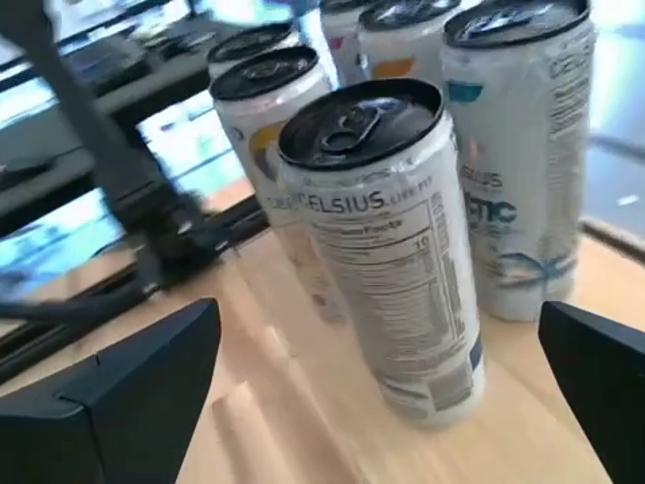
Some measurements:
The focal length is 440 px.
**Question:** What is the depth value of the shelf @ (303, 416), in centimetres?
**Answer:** Looks like 40.7 cm.

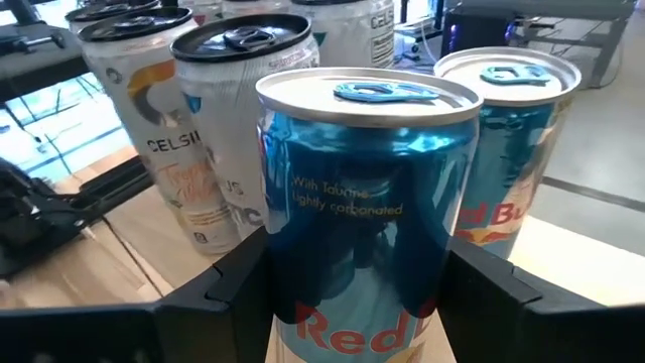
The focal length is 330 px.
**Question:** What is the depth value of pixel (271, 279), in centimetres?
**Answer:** Looks like 8.7 cm.

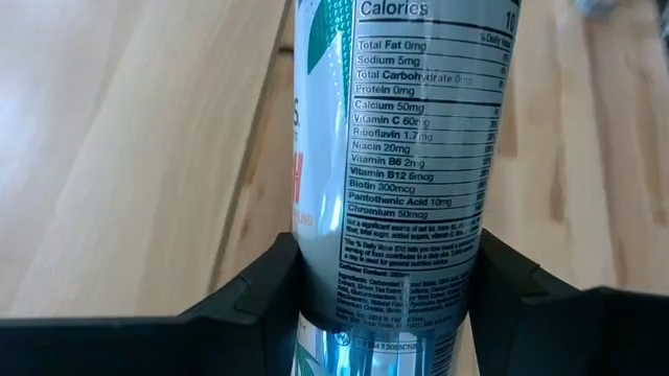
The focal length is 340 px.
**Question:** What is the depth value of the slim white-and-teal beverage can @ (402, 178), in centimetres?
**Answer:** Looks like 7.6 cm.

